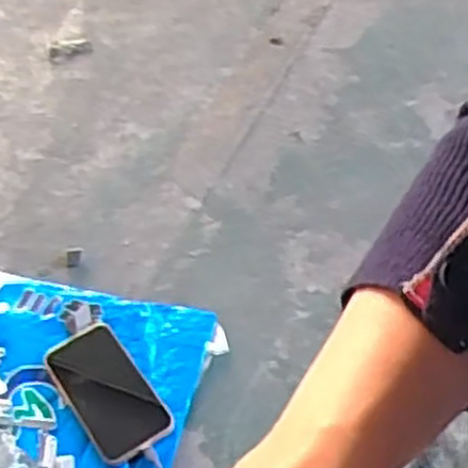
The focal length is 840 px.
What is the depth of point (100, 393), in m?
0.799
